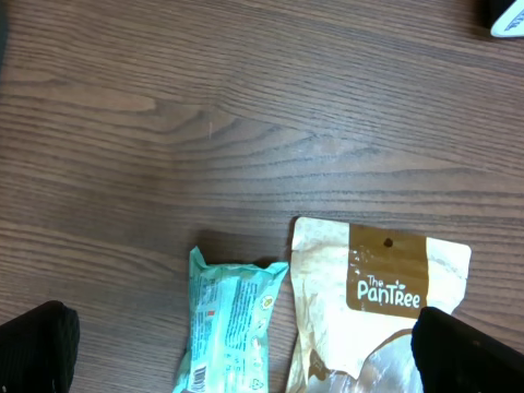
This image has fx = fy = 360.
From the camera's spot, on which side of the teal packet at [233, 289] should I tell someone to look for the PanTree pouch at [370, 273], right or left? right
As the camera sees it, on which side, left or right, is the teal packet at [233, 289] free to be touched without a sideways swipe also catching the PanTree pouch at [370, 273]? left
